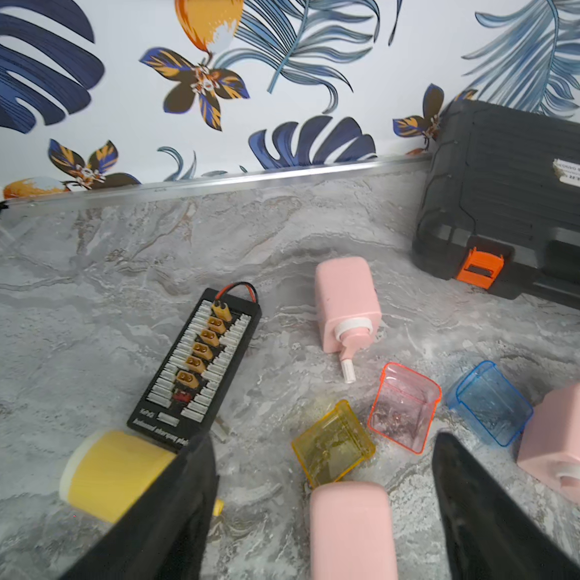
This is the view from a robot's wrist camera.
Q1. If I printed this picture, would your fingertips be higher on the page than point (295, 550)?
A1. yes

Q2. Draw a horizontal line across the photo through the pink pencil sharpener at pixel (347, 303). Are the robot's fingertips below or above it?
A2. below

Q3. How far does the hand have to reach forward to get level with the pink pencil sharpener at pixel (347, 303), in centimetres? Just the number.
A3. 19.2

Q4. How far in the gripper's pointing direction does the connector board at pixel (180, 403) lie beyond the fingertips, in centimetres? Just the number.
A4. 15.9

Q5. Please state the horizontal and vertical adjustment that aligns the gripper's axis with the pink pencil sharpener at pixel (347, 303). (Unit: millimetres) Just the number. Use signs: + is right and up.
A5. (19, -78)

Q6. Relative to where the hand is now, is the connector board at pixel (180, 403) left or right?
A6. left

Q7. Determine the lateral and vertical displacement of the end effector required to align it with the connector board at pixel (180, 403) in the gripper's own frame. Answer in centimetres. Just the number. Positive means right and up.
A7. (-13.4, -15.9)

